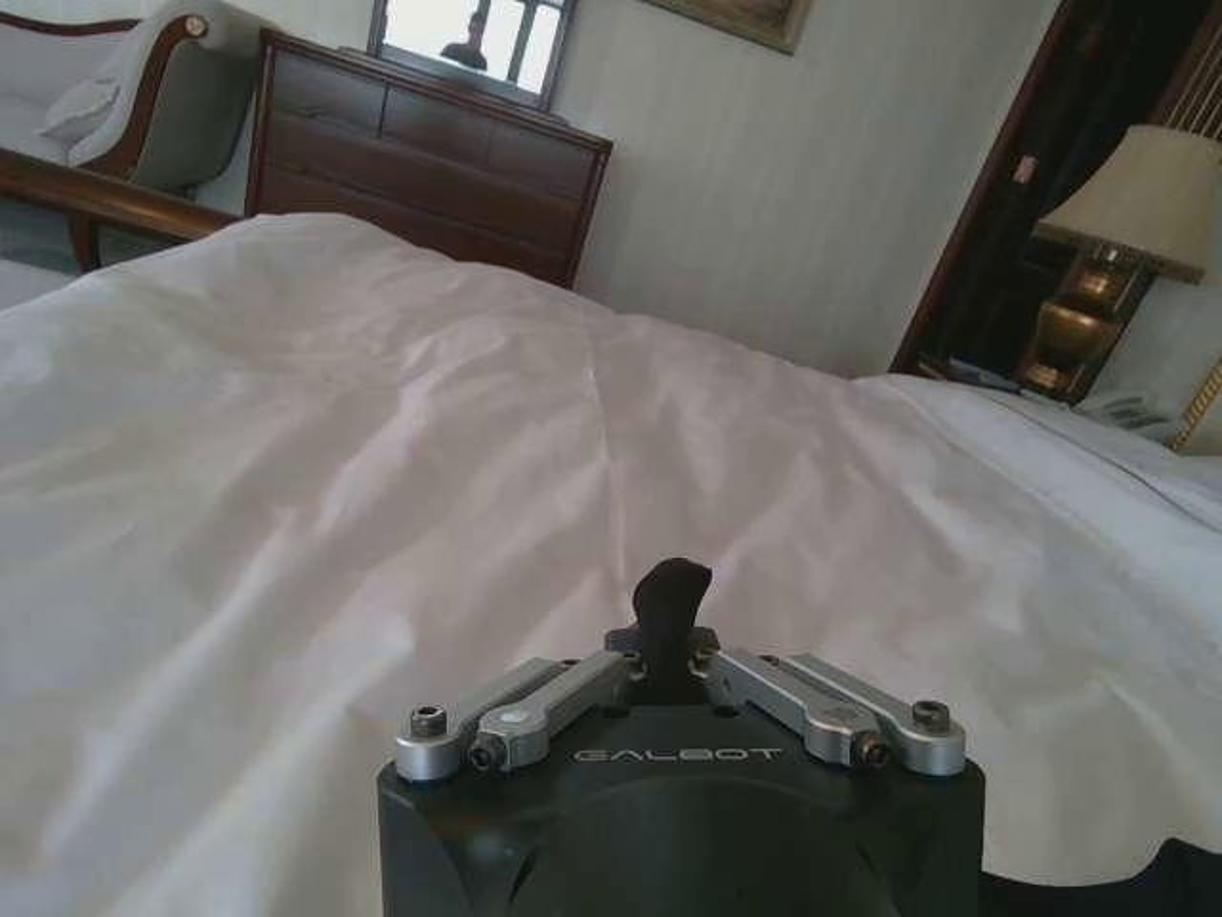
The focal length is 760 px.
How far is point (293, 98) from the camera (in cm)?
242.4
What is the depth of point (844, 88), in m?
3.02
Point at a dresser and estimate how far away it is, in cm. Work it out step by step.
Pixel: (464, 172)
Edges: (255, 122), (594, 199)
Size in pixels = √((594 - 255)² + (199 - 122)²) = 348 px
Real size ≈ 113.3 cm
Distance = focal length · real size / size in pixels = 760 · 113.3 / 348 = 247.4 cm
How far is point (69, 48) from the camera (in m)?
2.59
